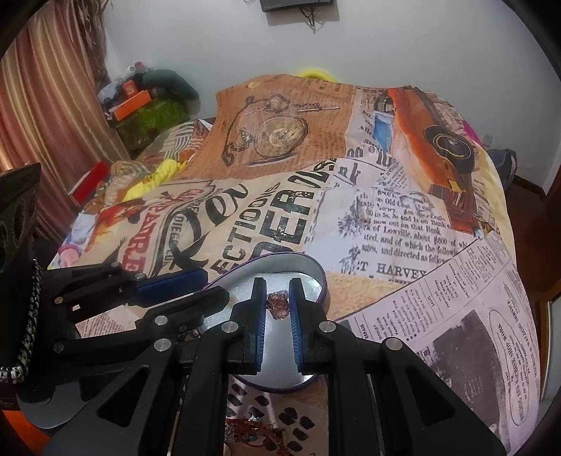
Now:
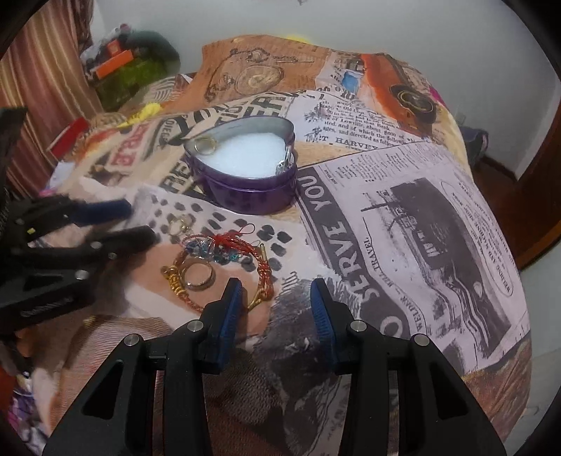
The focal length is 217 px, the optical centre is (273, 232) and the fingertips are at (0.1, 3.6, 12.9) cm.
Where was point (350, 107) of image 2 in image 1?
[393, 198]
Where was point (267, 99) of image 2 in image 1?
[291, 195]
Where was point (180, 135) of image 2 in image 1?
[192, 245]
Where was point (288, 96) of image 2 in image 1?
[316, 188]
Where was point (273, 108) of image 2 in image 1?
[299, 213]
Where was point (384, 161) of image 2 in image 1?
[432, 294]
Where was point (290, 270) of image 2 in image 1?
[309, 451]
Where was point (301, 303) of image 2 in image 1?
out of view
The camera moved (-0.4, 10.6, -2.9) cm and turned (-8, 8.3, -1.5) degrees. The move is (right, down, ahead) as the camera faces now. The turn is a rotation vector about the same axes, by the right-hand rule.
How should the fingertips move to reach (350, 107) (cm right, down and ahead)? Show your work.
In image 1: (393, 198)
Lens distortion: too large to triangulate
Depth by eye ~ 24.8 cm
Right of the camera ~ 10.5 cm
Down from the camera ~ -17.0 cm
From the fingertips = (right, down, depth) - fingertips = (10.5, -17.0, 24.8) - (0.1, 3.6, 12.9) = (10.4, -20.6, 11.9) cm
Between the fingers? no
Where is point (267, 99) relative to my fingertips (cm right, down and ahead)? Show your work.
In image 1: (291, 195)
Lens distortion: too large to triangulate
Depth by eye ~ 24.8 cm
Right of the camera ~ -0.8 cm
Down from the camera ~ -17.5 cm
From the fingertips = (right, down, depth) - fingertips = (-0.8, -17.5, 24.8) - (0.1, 3.6, 12.9) = (-0.9, -21.1, 11.9) cm
Between the fingers? no
